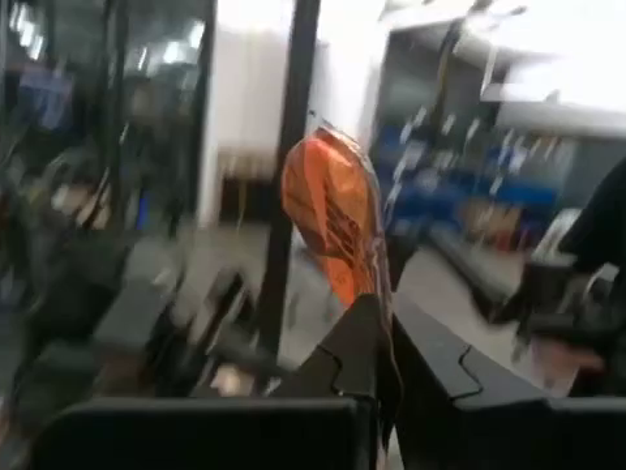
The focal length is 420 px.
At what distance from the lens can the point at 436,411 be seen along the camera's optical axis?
0.205ft

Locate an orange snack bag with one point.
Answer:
[337,208]

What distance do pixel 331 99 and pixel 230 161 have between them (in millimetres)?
1391

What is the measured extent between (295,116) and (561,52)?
495.2 centimetres

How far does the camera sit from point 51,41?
404.5 cm

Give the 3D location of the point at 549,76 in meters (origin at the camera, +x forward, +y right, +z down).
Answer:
(4.549, 2.666, -1.787)

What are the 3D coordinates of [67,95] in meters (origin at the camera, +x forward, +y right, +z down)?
(4.044, -2.246, -1.275)

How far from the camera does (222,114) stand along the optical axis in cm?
491.5

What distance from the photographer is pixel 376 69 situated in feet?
15.26

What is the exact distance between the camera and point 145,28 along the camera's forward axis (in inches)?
172.43

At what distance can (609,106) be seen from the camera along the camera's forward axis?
4.26 metres

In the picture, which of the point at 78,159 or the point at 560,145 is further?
the point at 560,145

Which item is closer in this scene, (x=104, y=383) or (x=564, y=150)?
(x=104, y=383)

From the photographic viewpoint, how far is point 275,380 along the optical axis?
317mm

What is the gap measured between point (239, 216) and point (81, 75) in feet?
6.93

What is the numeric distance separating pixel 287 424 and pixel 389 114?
5.18m

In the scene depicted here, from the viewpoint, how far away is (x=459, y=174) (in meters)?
5.14

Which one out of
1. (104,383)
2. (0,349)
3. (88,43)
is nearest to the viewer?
(104,383)
